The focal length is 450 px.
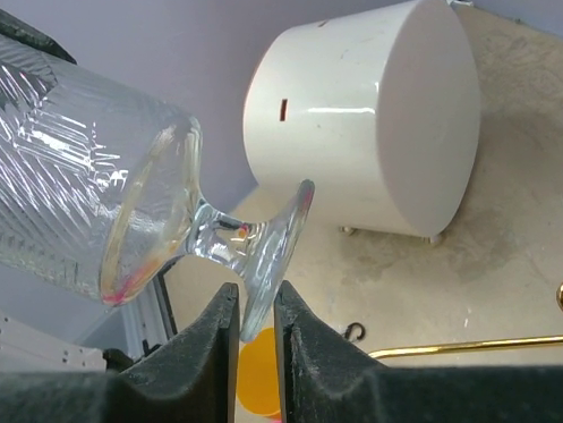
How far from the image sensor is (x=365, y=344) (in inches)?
21.29

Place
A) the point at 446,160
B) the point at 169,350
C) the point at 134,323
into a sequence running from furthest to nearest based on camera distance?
the point at 134,323
the point at 446,160
the point at 169,350

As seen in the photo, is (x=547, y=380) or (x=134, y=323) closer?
(x=547, y=380)

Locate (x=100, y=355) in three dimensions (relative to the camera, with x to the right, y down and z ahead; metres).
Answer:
(-0.255, 0.202, 0.601)

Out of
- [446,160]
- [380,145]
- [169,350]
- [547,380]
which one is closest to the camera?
[547,380]

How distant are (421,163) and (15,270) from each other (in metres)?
0.724

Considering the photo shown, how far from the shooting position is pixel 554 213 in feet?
1.614

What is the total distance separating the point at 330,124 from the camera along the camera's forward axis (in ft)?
1.379

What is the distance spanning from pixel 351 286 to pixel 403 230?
0.144m

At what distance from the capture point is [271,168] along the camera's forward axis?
49.2 centimetres

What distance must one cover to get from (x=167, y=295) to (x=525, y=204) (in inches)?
23.91

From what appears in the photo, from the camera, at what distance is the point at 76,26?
607 mm

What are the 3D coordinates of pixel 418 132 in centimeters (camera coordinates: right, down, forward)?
(13.1, -7.6, 43.8)

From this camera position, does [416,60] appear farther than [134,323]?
No

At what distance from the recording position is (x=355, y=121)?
40.0 centimetres

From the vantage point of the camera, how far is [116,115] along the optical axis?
0.126 meters

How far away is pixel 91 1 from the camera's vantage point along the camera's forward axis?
59.8 cm

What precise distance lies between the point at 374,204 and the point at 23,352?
0.431m

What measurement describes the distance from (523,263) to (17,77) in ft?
1.639

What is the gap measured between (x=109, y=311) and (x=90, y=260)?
2.819ft

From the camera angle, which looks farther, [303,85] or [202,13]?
[202,13]

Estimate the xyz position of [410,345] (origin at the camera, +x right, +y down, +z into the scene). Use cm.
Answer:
(14.8, 15.4, 50.8)

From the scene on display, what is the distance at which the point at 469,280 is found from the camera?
1.665 feet
